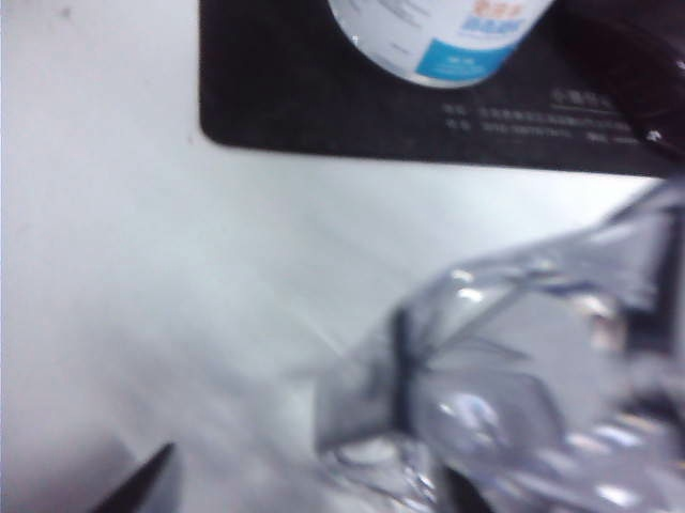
the surface at x=584, y=429 depth beyond the surface at x=57, y=390:
0.041 meters
the surface at x=416, y=322 distance from viewpoint:
0.159 meters
est. distance the surface at x=416, y=322 to the surface at x=584, y=429:
0.066 meters
the surface at x=150, y=341 depth estimate:
0.131 meters
the surface at x=110, y=324 z distance from camera:
0.130 meters
the surface at x=121, y=200 distance from lens:
0.143 meters
estimated depth of the surface at x=132, y=237:
0.140 meters
